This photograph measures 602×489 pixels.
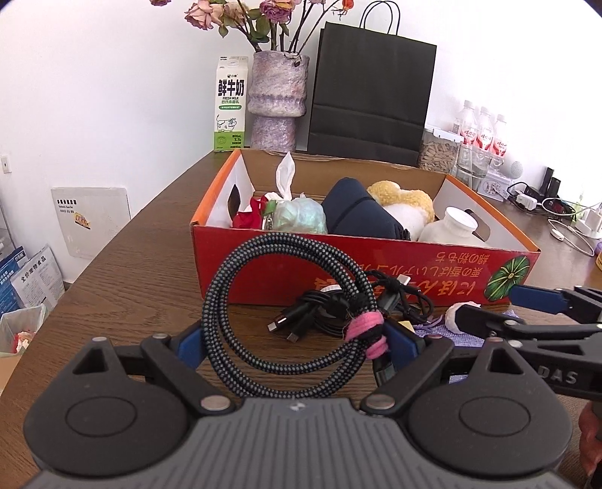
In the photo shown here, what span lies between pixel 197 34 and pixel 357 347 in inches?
30.87

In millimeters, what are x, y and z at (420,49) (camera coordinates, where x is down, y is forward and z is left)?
(-434, 446, -263)

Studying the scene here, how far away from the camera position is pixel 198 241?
7.19 inches

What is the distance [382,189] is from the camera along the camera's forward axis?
342 mm

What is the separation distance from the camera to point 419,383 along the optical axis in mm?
65

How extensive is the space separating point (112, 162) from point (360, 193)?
0.836m

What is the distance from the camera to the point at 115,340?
0.567 feet

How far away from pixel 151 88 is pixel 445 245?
807 mm

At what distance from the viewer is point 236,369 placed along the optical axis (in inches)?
4.72

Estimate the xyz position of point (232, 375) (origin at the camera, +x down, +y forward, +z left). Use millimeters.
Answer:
(57, 118, 30)

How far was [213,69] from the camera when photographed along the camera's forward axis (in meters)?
0.589

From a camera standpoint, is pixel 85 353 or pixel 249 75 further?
pixel 249 75

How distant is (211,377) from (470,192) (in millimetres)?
385

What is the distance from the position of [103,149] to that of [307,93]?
664mm

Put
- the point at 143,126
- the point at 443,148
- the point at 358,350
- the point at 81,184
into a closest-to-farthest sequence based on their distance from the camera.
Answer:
the point at 358,350
the point at 443,148
the point at 143,126
the point at 81,184

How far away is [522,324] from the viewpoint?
0.370 ft

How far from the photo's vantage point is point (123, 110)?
63.9 centimetres

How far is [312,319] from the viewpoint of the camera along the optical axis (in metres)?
0.194

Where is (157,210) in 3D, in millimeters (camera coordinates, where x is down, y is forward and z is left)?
(-56, 347, 192)

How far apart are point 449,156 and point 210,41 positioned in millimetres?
661

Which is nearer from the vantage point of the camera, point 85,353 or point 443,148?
point 85,353

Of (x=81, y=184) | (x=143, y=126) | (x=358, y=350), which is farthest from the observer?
(x=81, y=184)

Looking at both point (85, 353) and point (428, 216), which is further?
point (428, 216)
